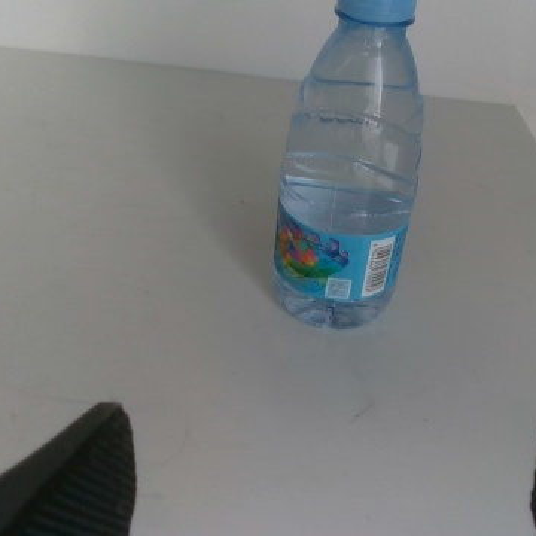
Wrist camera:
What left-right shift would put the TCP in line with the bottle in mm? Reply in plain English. 14 mm right or so.
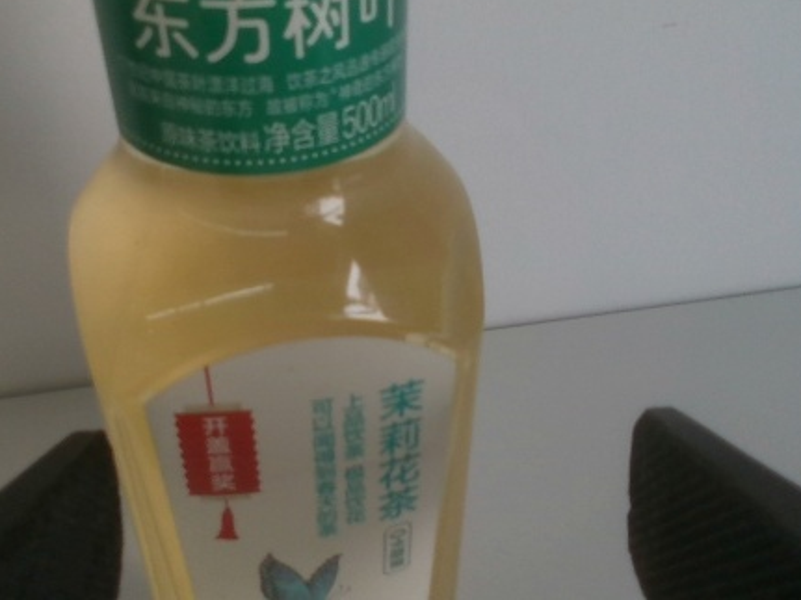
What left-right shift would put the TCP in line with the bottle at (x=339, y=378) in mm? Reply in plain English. 6 mm left or so.
